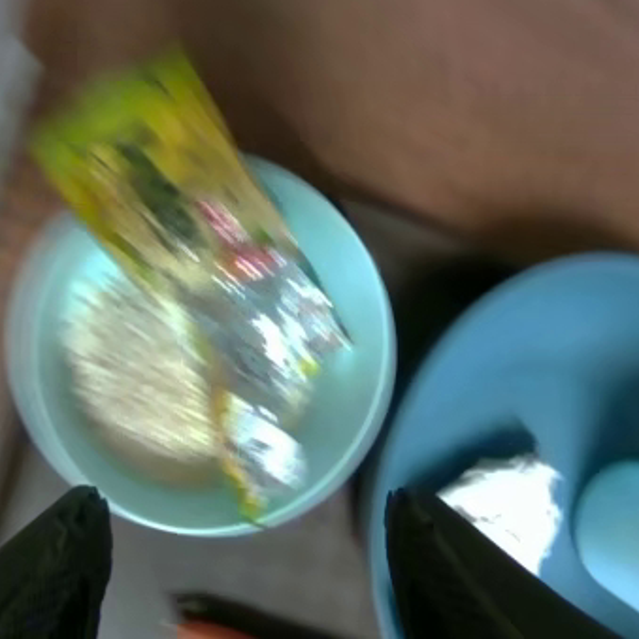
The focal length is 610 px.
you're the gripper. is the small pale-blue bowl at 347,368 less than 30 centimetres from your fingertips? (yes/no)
yes

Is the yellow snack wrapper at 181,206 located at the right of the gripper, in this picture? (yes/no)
no

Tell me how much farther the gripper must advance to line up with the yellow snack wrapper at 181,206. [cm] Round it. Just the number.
11

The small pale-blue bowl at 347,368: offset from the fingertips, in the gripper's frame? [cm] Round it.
right by 4, then down by 5, then forward by 12

